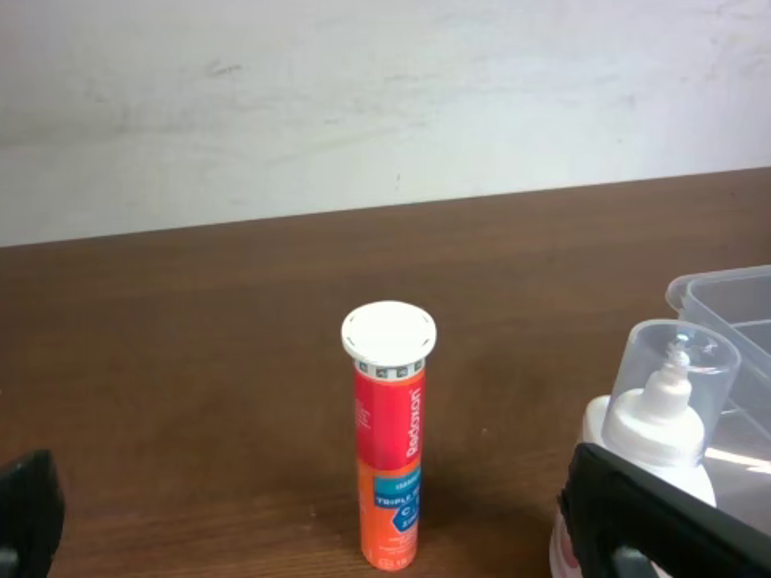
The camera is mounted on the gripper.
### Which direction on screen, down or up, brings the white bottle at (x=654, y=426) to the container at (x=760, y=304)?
up

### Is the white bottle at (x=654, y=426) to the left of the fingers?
no

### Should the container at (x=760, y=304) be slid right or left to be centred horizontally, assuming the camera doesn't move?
left

